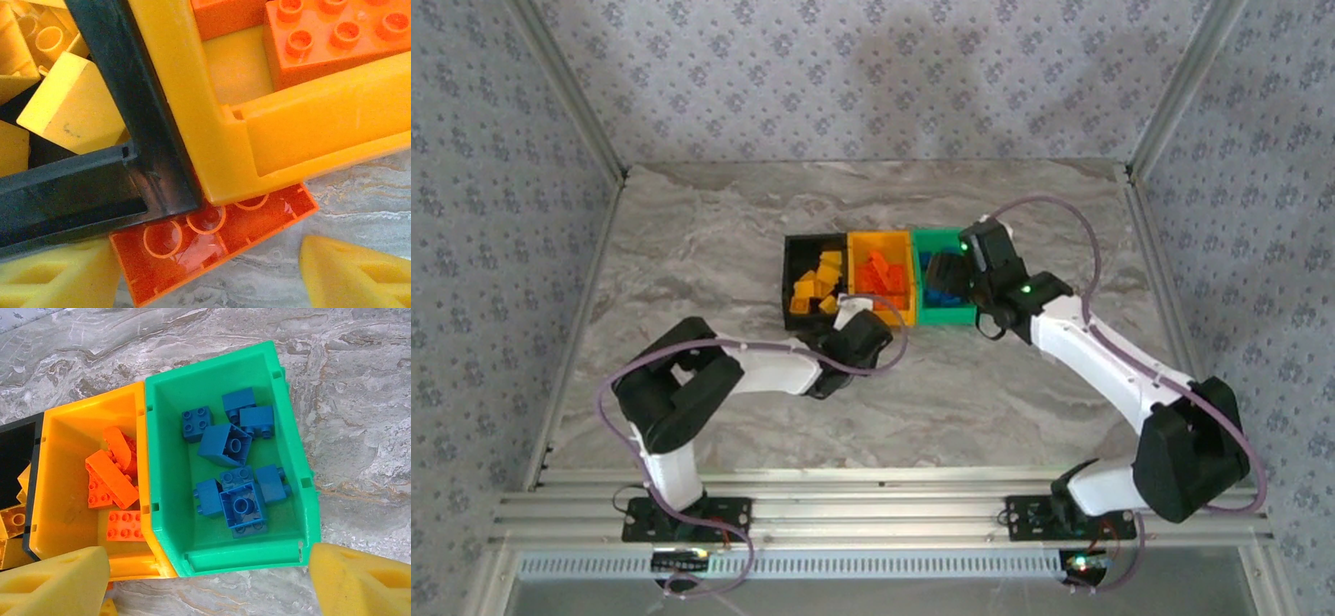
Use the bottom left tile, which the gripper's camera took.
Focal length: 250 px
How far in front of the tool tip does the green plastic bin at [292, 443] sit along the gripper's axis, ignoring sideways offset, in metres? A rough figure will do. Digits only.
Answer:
0.10
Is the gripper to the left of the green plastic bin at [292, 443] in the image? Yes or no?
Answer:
Yes
